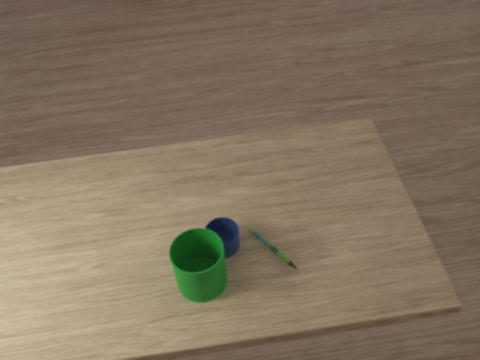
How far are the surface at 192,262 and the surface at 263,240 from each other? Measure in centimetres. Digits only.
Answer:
14.1
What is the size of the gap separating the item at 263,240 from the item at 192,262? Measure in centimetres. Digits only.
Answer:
8.7
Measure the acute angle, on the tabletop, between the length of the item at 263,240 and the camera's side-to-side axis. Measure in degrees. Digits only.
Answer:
48
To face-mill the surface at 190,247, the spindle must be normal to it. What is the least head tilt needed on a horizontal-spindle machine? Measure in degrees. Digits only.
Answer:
0
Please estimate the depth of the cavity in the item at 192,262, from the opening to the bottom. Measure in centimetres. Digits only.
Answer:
8.7
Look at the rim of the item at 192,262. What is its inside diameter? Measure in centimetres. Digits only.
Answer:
8.8
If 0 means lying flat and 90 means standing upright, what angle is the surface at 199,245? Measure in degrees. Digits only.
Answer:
90
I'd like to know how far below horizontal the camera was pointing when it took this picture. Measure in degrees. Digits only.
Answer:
48
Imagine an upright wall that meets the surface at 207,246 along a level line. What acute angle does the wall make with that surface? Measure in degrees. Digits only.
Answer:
0
